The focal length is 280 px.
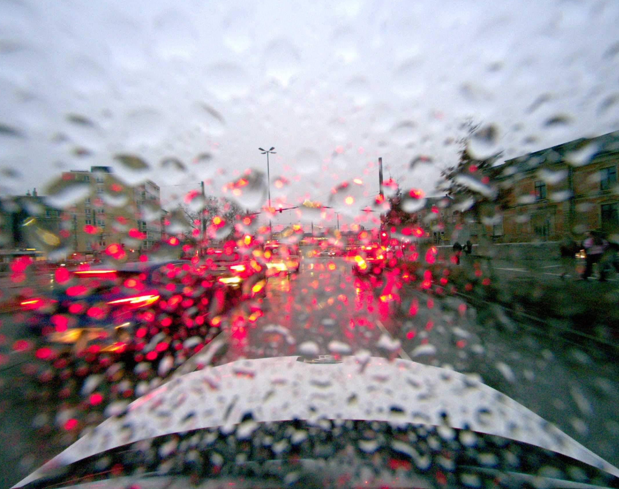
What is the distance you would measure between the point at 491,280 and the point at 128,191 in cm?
8355

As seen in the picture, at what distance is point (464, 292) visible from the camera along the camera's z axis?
8649 millimetres

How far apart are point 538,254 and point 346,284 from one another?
15.7 m

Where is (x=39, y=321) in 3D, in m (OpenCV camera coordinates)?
(-3.30, 0.94, 3.47)

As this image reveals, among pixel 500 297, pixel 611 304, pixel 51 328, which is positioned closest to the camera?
pixel 51 328

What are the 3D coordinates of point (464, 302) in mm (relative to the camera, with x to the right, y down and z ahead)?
(4271, 1595, 7592)

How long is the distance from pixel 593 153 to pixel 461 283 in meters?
7.14

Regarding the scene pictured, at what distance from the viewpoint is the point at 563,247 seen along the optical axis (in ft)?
32.0

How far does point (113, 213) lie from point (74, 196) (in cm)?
948

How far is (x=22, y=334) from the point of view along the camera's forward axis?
339 centimetres

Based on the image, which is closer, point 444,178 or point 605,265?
point 605,265

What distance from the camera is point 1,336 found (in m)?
3.17

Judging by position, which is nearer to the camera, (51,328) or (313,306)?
(51,328)

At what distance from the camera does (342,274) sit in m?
17.6

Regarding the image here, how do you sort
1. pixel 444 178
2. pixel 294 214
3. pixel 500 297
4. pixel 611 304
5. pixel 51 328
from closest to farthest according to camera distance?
pixel 51 328
pixel 611 304
pixel 500 297
pixel 444 178
pixel 294 214

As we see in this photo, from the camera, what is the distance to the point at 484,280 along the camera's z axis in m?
8.94

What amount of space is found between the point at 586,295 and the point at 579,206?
2744 mm

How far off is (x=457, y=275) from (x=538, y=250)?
1465 centimetres

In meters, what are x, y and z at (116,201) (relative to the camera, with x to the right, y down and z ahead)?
(-48.83, -10.74, 72.04)

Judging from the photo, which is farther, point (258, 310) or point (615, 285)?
point (258, 310)

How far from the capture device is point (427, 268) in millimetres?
12213

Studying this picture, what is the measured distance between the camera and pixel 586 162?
13.6ft

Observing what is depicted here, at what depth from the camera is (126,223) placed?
238 feet
